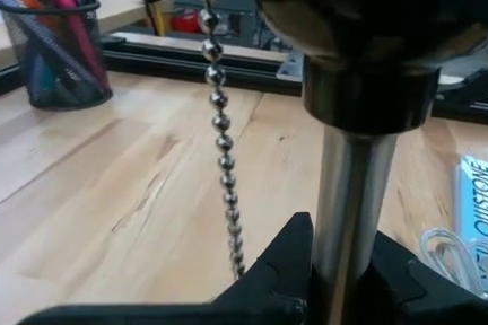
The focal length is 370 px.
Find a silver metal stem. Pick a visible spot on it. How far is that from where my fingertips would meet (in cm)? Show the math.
Where the fingertips would meet: pixel (329, 233), depth ≈ 11.0 cm
Silver metal stem: pixel (356, 155), depth ≈ 6.1 cm
Ahead = object depth - fingertip depth = 6.1 - 11.0 = -4.9 cm
Right of the fingertips ≈ 0.0 cm
Down from the fingertips ≈ -2.1 cm
Total distance = sqrt(ahead^2 + right^2 + down^2) = sqrt((-4.9)^2 + 0.0^2 + (-2.1)^2) = 5.3 cm
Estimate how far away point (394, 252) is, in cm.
7.8
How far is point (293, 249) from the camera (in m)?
0.08
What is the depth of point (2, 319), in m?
0.19
